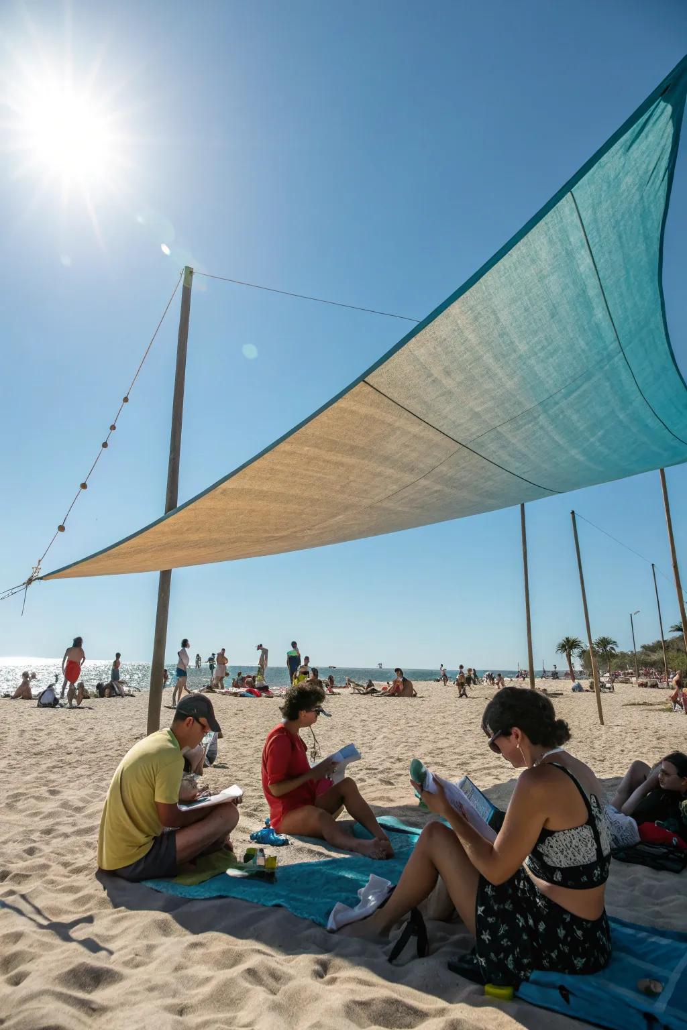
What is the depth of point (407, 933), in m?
1.89
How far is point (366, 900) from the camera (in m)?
2.11
